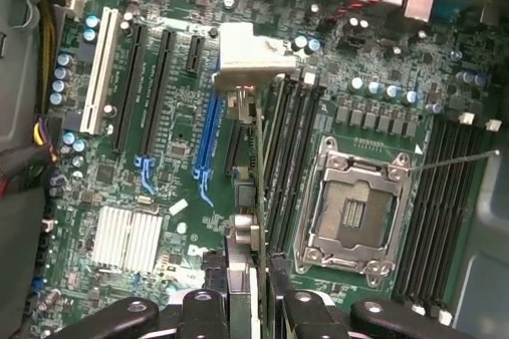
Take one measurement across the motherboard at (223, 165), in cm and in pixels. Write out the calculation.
Real span ≈ 26.1 cm
Edges: (58, 147), (421, 187)
Span in pixels = √((421 - 58)² + (187 - 147)²) = 365 px
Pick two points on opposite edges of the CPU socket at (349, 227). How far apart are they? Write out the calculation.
Real span ≈ 8.3 cm
Edges: (341, 269), (363, 158)
Span in pixels = √((363 - 341)² + (269 - 158)²) = 113 px
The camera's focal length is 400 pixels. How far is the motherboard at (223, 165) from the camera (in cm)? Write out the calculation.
Distance = focal length · real span / span in pixels = 400 · 26.1 / 365 = 28.6 cm
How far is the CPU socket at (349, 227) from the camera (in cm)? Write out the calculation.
Distance = focal length · real span / span in pixels = 400 · 8.3 / 113 = 29.4 cm
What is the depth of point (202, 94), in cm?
28.2
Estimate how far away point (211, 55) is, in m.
0.280
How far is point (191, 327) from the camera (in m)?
0.090
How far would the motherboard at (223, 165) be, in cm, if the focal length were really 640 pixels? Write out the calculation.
Distance = focal length · real span / span in pixels = 640 · 26.1 / 365 = 45.8 cm
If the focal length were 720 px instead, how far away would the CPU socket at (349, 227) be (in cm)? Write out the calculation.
Distance = focal length · real span / span in pixels = 720 · 8.3 / 113 = 52.9 cm
